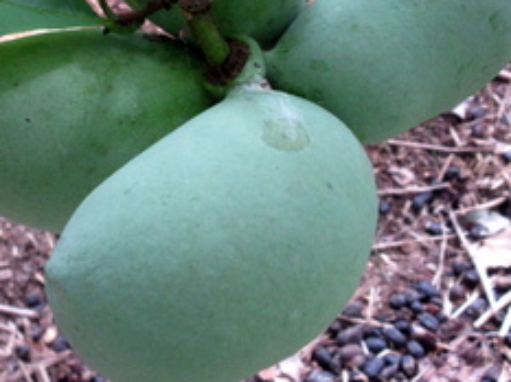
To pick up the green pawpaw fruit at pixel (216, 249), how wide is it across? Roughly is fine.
around 5cm

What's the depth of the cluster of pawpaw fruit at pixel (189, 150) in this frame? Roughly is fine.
around 30cm

